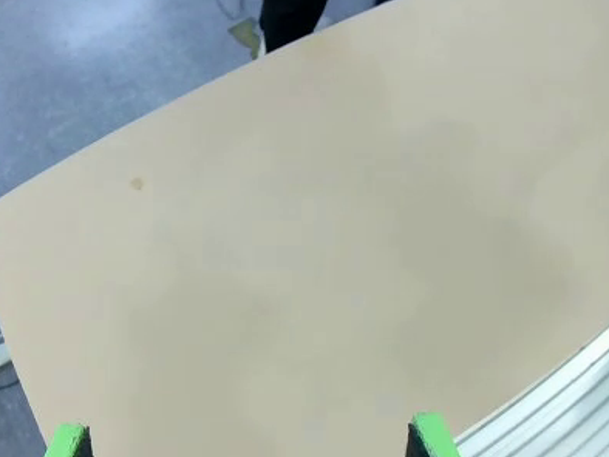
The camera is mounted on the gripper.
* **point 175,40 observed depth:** 202 centimeters.
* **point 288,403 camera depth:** 63 centimeters.
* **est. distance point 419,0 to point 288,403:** 68 centimeters.
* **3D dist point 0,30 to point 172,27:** 82 centimeters.
